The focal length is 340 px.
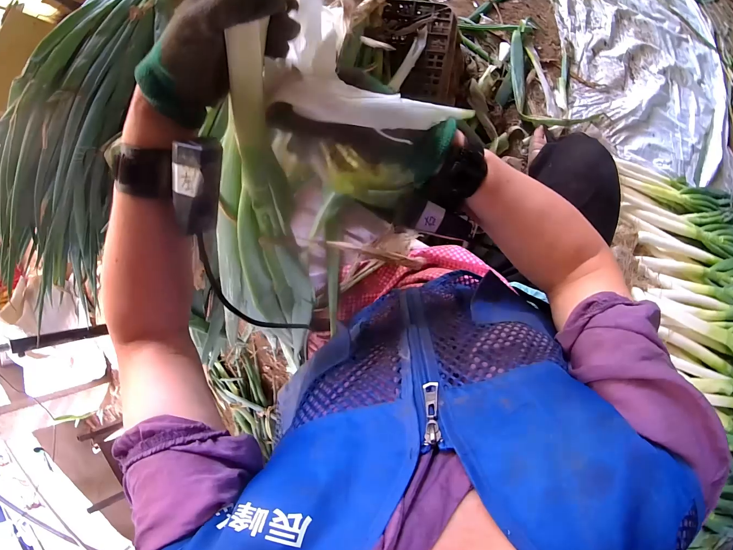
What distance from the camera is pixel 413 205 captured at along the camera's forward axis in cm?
28.3

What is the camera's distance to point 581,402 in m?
0.166

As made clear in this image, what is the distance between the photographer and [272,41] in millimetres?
201

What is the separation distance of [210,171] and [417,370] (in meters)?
0.194

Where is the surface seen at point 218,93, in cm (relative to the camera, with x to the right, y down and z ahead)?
(-10.6, -13.5, 20.4)

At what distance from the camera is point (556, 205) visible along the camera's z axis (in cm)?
26.1

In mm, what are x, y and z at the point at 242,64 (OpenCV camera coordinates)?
(-80, -143, 183)

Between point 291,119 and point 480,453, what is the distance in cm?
26.3

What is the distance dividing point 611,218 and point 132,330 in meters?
0.583

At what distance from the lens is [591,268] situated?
258 mm

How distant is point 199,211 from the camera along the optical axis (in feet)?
0.692

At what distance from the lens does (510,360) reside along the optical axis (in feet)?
0.729

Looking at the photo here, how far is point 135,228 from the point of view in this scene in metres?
0.205

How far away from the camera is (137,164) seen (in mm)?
186

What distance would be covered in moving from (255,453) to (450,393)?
0.147 meters

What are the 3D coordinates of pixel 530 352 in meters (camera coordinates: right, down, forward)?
(0.125, 0.058, 0.227)
